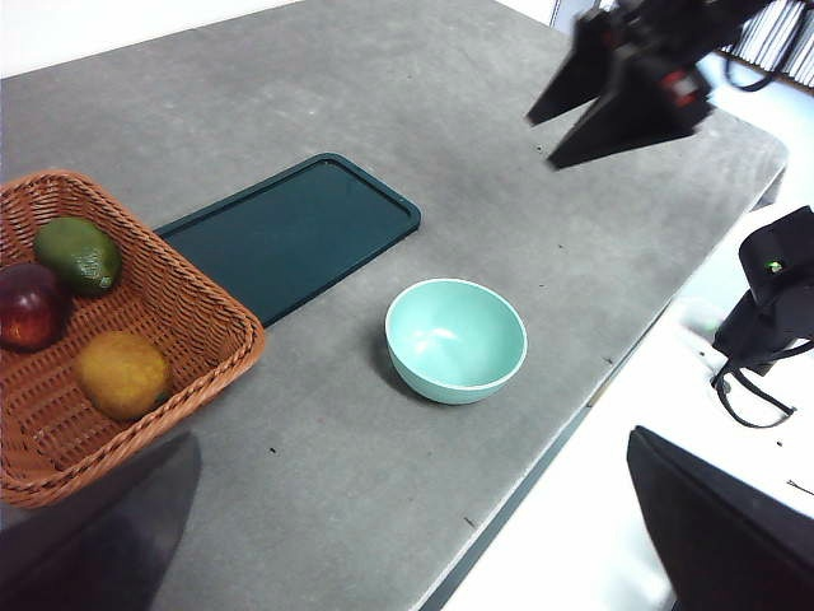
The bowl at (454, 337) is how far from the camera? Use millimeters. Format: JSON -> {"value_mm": 534}
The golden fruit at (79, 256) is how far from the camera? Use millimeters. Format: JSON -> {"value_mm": 470}
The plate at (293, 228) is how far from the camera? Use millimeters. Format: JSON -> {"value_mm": 612}
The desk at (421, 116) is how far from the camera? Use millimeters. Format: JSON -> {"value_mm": 804}
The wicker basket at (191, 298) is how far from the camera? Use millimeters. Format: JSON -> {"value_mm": 470}
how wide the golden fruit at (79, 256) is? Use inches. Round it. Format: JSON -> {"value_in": 2}
